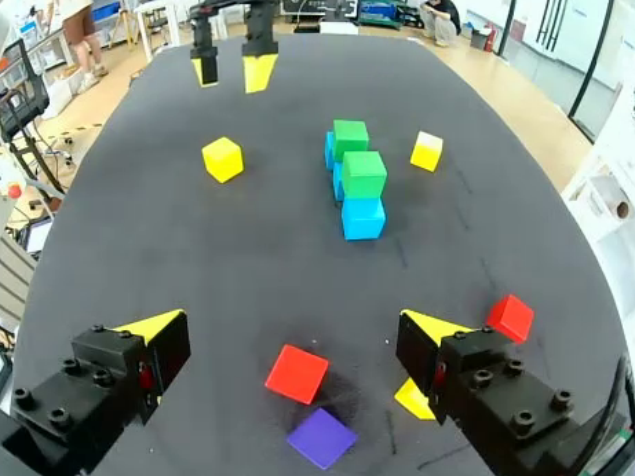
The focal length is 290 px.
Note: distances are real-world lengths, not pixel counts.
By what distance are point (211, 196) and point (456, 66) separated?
10.496ft

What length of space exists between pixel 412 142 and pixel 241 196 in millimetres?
224

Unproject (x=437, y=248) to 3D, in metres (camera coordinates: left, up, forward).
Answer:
(-0.112, -0.011, 0.257)

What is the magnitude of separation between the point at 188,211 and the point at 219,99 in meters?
0.220

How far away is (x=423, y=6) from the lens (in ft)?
8.701

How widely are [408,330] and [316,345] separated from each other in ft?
0.394

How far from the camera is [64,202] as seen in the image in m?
0.260

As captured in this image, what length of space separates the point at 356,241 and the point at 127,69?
337.1cm

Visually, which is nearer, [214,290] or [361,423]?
[361,423]

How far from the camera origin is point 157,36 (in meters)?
2.755

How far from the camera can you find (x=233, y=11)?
278.8cm

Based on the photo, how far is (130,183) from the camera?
11.12 inches

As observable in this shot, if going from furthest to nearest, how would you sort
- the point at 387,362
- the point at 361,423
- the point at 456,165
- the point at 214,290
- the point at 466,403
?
the point at 456,165, the point at 214,290, the point at 387,362, the point at 361,423, the point at 466,403

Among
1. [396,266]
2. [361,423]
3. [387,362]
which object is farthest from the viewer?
[396,266]

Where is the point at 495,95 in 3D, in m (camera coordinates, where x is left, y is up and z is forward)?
(-1.710, 1.299, 2.138)

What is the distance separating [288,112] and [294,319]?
0.925 feet

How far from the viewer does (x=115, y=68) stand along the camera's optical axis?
2.307m

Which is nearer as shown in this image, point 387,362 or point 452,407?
point 452,407

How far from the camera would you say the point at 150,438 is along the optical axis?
0.148 metres

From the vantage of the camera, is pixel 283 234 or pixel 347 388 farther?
pixel 283 234

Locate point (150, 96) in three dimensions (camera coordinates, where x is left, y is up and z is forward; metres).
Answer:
(0.287, 0.239, 0.398)

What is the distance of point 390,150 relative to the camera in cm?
33.3

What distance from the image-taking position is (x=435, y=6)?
2.567 metres
